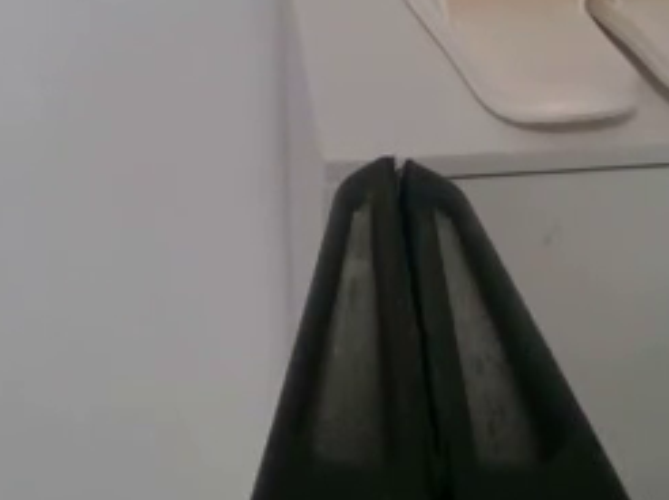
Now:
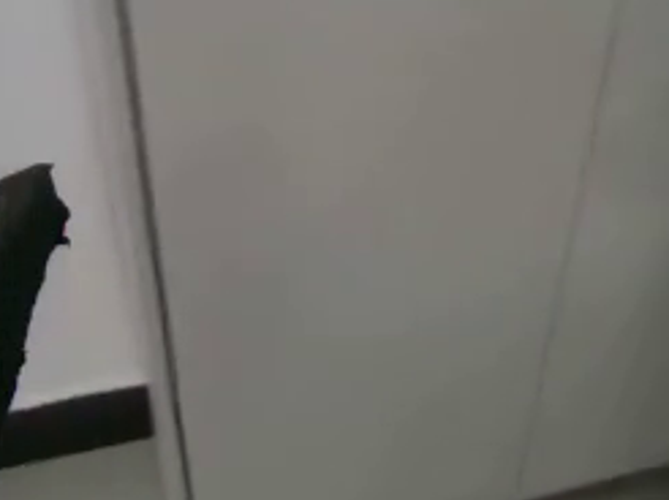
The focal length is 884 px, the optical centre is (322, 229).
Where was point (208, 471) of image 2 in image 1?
out of view
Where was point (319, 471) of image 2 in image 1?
out of view
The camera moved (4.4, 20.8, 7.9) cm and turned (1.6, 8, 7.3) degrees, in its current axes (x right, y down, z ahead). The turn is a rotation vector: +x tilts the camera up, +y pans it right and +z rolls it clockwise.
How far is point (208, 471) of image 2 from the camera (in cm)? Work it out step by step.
In image 1: out of view, so can't triangulate
Estimated depth: about 46.8 cm
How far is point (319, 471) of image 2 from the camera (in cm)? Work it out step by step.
In image 1: out of view, so can't triangulate
Estimated depth: about 50.3 cm
